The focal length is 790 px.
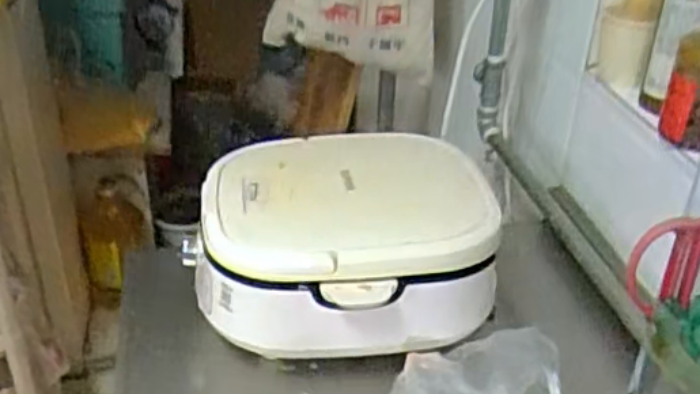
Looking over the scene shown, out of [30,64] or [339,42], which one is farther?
[30,64]

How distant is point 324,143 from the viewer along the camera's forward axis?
97.0 centimetres

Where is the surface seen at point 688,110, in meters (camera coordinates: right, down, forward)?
(0.340, -0.086, 0.807)

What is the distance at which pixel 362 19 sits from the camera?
131.8cm

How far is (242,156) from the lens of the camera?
3.040 feet

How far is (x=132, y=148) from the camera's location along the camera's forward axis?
1941mm

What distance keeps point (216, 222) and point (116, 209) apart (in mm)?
1202

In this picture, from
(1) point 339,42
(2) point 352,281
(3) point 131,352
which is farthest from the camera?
(1) point 339,42

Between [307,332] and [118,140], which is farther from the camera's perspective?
[118,140]

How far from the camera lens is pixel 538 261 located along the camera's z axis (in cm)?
111.6

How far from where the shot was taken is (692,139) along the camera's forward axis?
807 millimetres

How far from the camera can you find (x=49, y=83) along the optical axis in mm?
1848

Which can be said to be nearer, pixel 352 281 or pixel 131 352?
pixel 352 281

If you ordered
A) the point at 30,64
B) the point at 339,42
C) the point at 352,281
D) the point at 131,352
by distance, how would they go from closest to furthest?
1. the point at 352,281
2. the point at 131,352
3. the point at 339,42
4. the point at 30,64

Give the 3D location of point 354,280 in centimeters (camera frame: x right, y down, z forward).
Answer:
(0.4, 8.2, 76.8)

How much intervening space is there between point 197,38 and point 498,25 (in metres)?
1.223

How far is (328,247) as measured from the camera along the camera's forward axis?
785 millimetres

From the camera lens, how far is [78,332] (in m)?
1.792

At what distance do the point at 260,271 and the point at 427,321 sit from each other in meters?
0.177

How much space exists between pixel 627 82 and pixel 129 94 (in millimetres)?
1344

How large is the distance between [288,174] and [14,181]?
44.32 inches

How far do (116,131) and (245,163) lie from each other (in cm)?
113.1

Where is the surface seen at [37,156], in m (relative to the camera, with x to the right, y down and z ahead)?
(-0.711, -0.090, 1.803)
